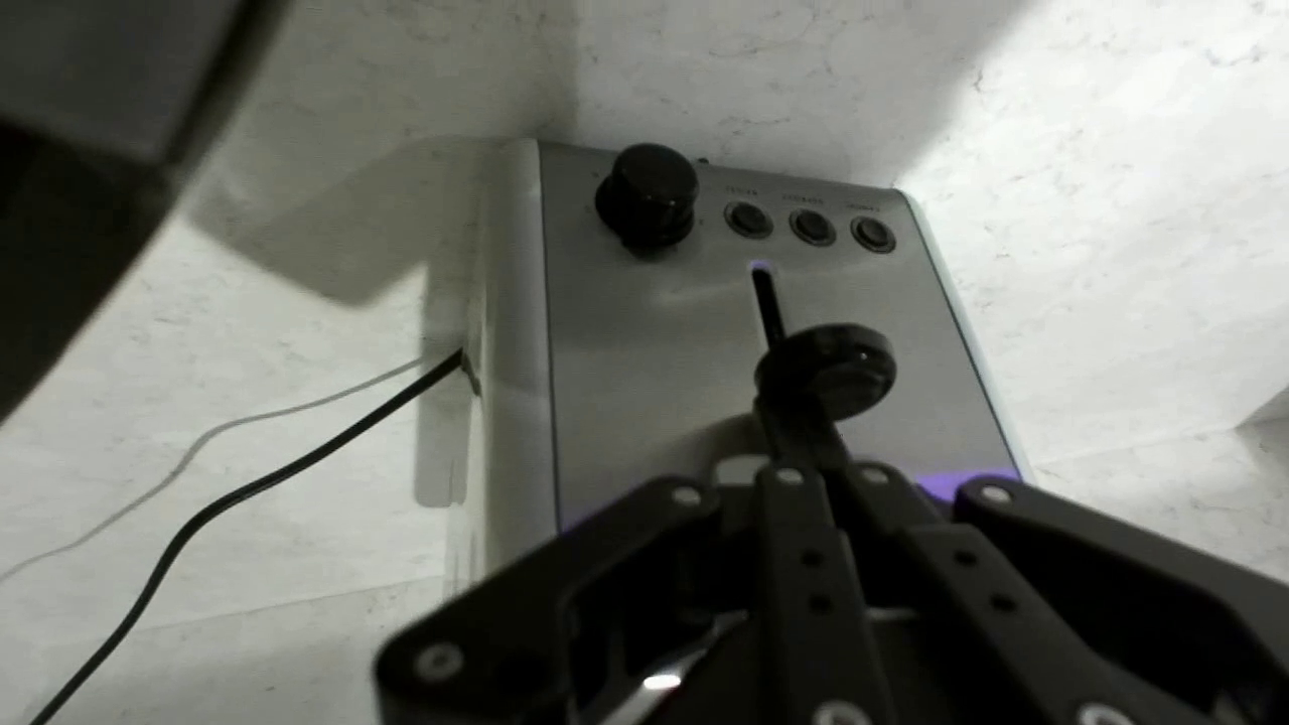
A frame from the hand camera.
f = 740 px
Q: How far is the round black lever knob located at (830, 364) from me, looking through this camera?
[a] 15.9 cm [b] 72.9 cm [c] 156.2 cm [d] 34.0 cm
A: a
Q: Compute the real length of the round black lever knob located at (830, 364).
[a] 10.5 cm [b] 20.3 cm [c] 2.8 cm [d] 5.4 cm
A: c
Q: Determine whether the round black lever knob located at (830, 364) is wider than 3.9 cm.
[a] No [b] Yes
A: a
